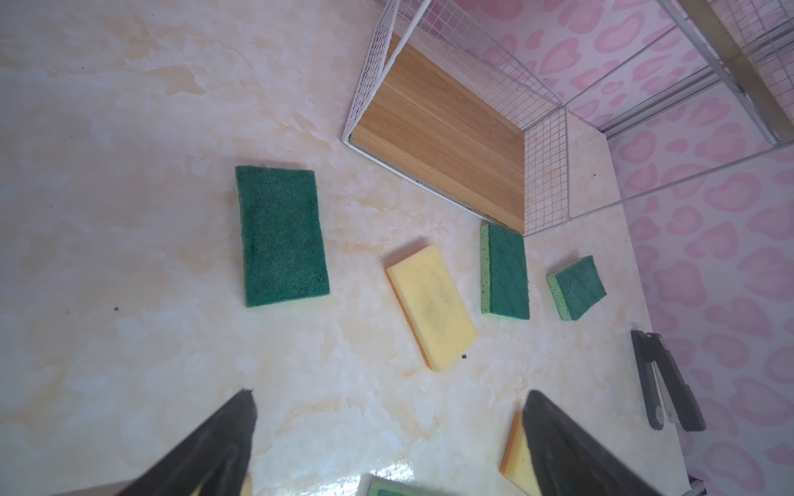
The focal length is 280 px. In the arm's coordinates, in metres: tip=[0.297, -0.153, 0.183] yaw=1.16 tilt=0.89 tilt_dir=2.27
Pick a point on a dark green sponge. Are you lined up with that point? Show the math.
Dark green sponge: pixel (281, 236)
Where the gripper would land if it went straight down: (286, 368)
Offset right in the picture ≈ -0.018 m
Offset up in the picture ≈ 0.103 m
Picture right, in the arm's axes = (cos(yaw), sin(yaw)) = (cos(1.16), sin(1.16)) = (0.399, 0.917)
Picture up, in the arm's axes = (-sin(yaw), cos(yaw)) = (-0.917, 0.399)
Move = offset right · picture right + offset up · picture up = -0.018 · (0.399, 0.917) + 0.103 · (-0.917, 0.399) = (-0.102, 0.025) m
Target = tip + move = (0.297, -0.153) + (-0.102, 0.025) = (0.195, -0.128) m
Distance to move = √((-0.102)² + 0.025²) = 0.105 m
Lined up (within 0.02 m)? 0.105 ≥ 0.02, so no
